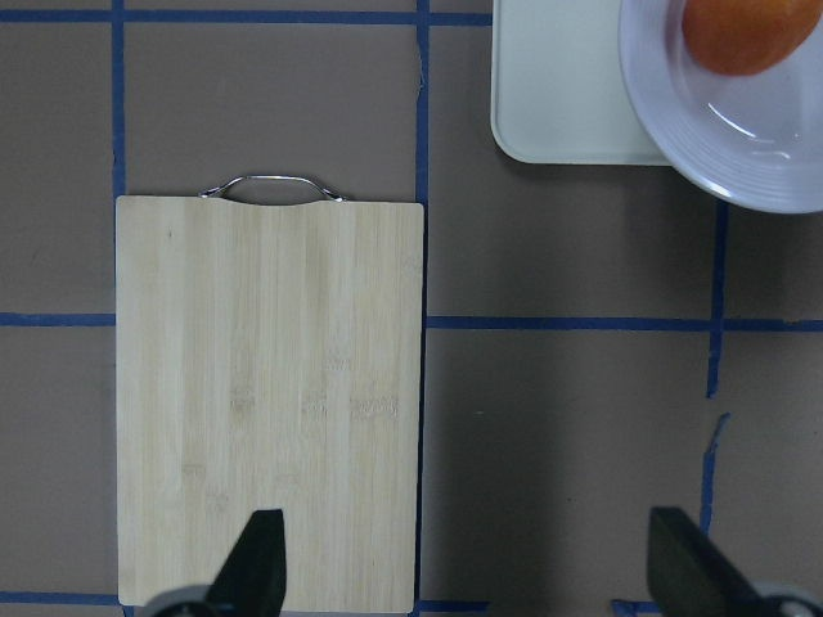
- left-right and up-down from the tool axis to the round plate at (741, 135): 0.25 m to the right; 0.16 m up
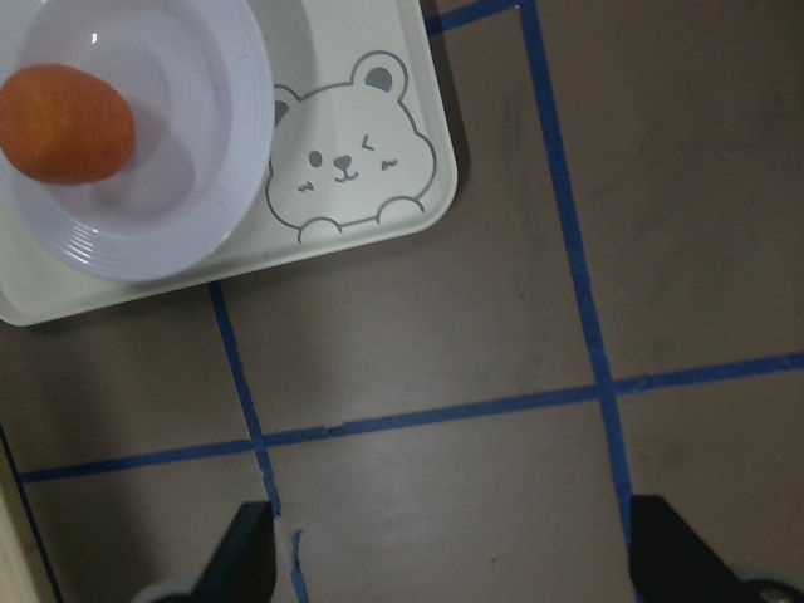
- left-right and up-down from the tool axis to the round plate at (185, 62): 0.16 m to the left; 0.19 m up
